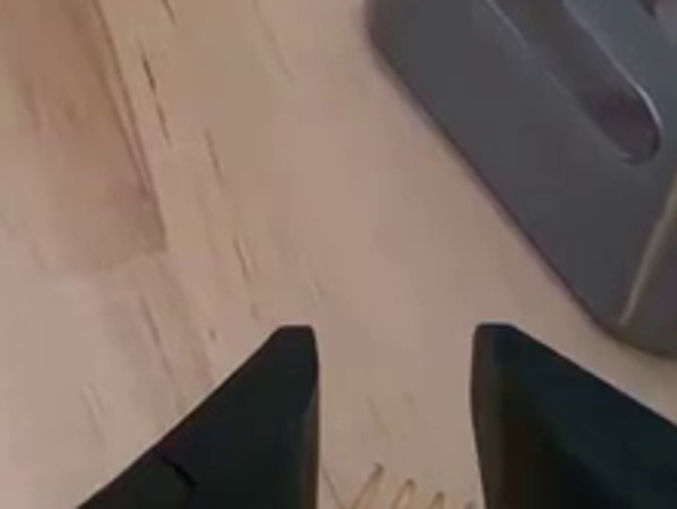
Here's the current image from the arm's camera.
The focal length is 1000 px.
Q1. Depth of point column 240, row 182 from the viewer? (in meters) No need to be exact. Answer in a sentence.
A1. Point column 240, row 182 sits about 0.23 meters away.

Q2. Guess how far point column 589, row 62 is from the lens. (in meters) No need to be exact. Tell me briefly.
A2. Roughly 0.19 meters from the viewpoint.

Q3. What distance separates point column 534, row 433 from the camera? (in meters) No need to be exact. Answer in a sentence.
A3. The depth is 0.09 meters.

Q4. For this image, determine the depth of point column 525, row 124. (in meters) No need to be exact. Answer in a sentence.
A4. The camera is 0.21 meters from point column 525, row 124.

